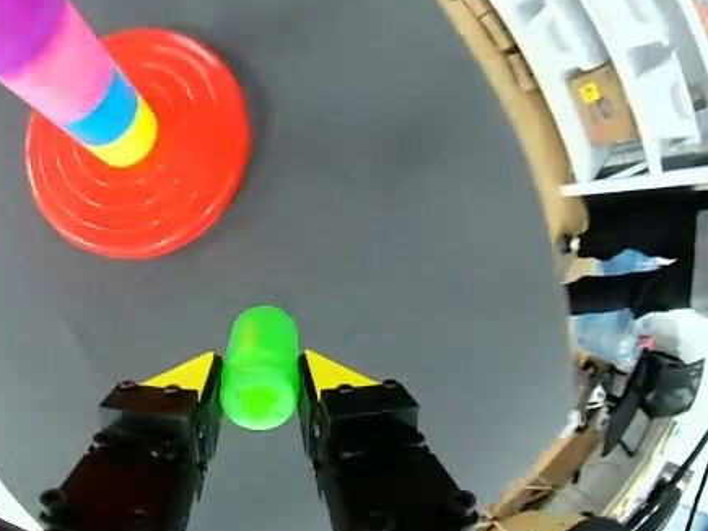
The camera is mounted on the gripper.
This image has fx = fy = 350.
distance from camera to point [482, 246] (centimetres) = 30.7
camera distance point [464, 199] minus point [214, 269] (centimetres) = 6.4
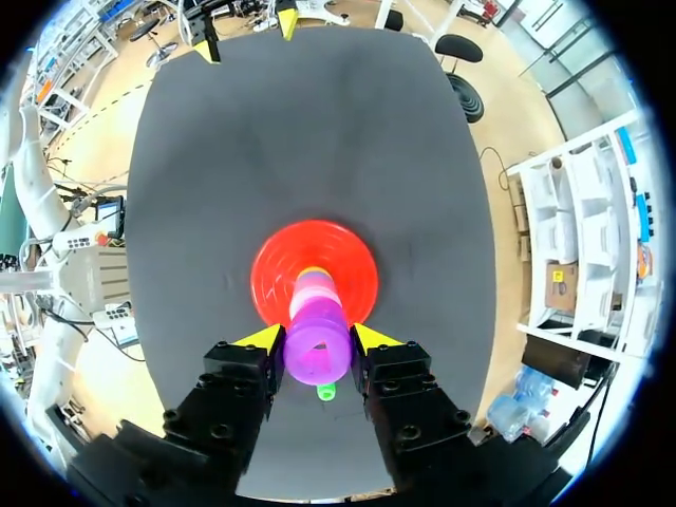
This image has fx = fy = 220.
distance from camera to point [176, 146] (centimetres) = 30.4
